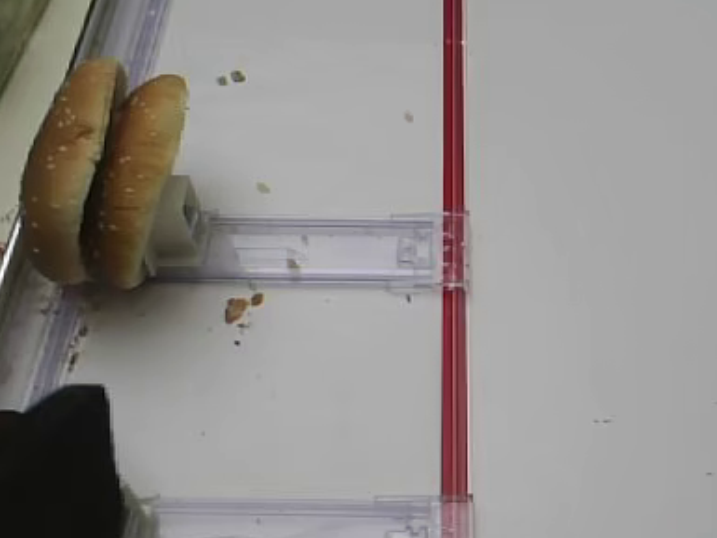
By my estimate, pixel (585, 427) is 35 centimetres from the camera.
By my estimate, pixel (220, 228) is 41 centimetres from the camera.
By my estimate, pixel (250, 82) is 47 centimetres from the camera.
By my estimate, pixel (639, 133) is 44 centimetres from the camera.
By my estimate, pixel (228, 276) is 40 centimetres from the camera.
By my estimate, pixel (509, 183) is 42 centimetres from the camera.
